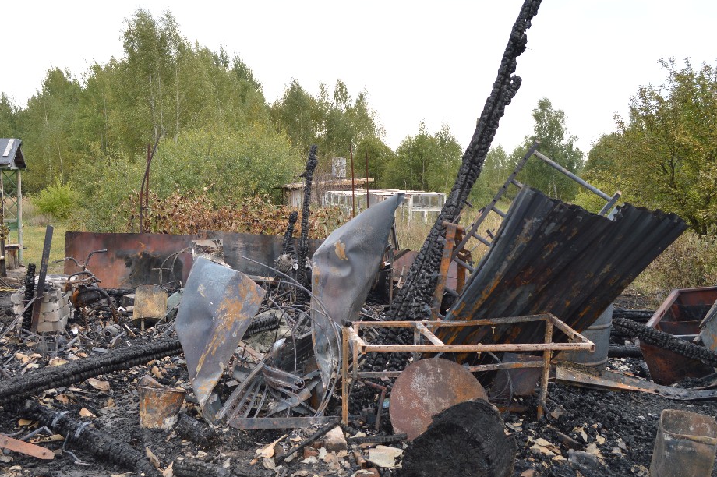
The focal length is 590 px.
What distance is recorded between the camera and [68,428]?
4961 mm

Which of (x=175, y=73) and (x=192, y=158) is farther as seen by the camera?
(x=175, y=73)

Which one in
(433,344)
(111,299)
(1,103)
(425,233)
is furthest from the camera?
(1,103)

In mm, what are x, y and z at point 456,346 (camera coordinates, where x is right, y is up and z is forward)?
(754, -836, 4595)

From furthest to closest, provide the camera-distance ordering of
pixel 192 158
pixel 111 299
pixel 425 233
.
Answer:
pixel 192 158 → pixel 425 233 → pixel 111 299

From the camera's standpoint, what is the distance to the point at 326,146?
41.4 metres

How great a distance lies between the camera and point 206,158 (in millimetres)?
19998

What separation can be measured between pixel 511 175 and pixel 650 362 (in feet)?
11.9

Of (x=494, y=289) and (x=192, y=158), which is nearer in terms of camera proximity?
(x=494, y=289)

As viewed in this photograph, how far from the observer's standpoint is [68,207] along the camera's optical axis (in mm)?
28957

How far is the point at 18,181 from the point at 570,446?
52.2 feet

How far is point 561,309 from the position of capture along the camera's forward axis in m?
5.38

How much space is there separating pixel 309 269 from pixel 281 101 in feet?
119

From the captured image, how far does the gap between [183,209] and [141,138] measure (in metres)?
19.4

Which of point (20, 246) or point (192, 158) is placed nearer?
point (20, 246)

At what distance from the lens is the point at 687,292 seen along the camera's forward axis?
884 cm

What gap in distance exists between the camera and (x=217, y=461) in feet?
15.1

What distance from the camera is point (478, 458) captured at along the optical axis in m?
4.05

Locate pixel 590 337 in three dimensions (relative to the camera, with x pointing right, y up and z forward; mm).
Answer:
(2531, -1078, 6562)

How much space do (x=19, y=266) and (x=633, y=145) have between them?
18941mm

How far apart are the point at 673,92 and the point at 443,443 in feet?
61.6

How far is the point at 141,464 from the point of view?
4257 millimetres

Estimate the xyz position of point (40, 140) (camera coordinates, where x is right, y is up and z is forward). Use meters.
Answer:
(-23.92, 7.35, 42.74)
